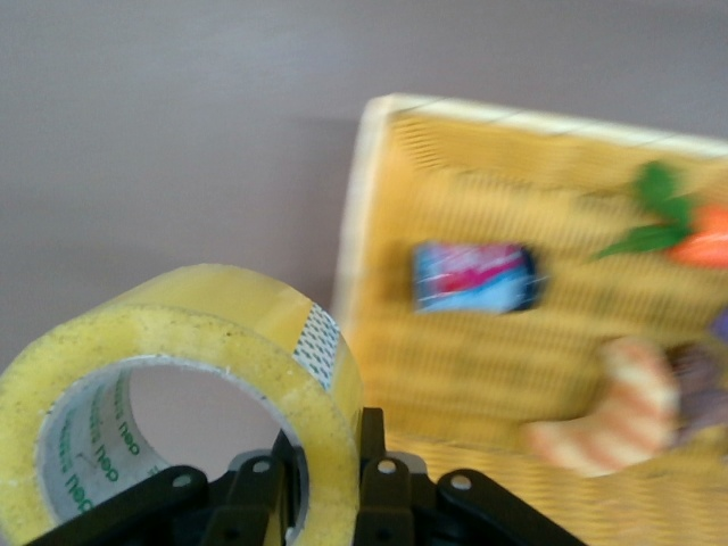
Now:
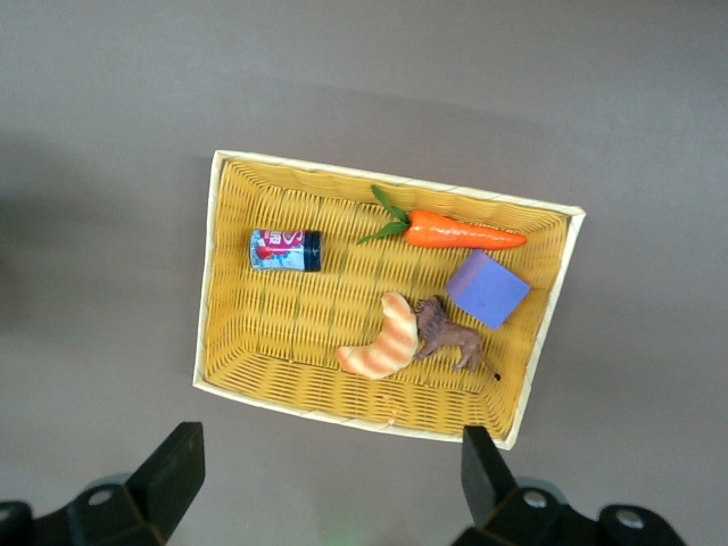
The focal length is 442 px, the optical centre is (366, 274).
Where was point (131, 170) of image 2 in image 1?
[195, 144]
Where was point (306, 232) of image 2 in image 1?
[508, 248]
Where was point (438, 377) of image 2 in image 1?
[681, 465]
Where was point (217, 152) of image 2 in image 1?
[377, 103]
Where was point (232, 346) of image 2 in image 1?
hidden
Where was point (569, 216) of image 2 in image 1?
out of view
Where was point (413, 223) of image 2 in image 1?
[704, 227]
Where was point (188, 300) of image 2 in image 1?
hidden
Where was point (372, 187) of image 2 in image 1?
[647, 165]
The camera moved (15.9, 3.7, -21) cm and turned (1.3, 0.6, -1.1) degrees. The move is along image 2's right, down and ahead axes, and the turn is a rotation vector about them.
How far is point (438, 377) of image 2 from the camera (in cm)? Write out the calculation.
Same point in image 1: (681, 465)
Lens distortion: small
Corrected for the turn = (681, 465) rotated by (-1.3, -0.6, 1.1) degrees = (673, 482)
Shift in x = 673 − 438 = 235 px
Pixels from centre = 673 − 366 = 307 px
Depth = (focal length × move right − pixels from centre × move ahead) / shift = (442 × 15.9 − 307 × (-21)) / 235 = (7027.8 − (-6447)) / 235 = 13474.8 / 235 = 57.3 cm
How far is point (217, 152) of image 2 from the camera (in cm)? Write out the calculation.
Same point in image 1: (377, 103)
Lens distortion: small
Corrected for the turn = (377, 103) rotated by (-1.3, -0.6, 1.1) degrees = (375, 115)
Shift in x = 375 − 217 = 158 px
Pixels from centre = 375 − 366 = 9 px
Depth = (focal length × move right − pixels from centre × move ahead) / shift = (442 × 15.9 − 9 × (-21)) / 158 = (7027.8 − (-189)) / 158 = 7216.8 / 158 = 45.7 cm
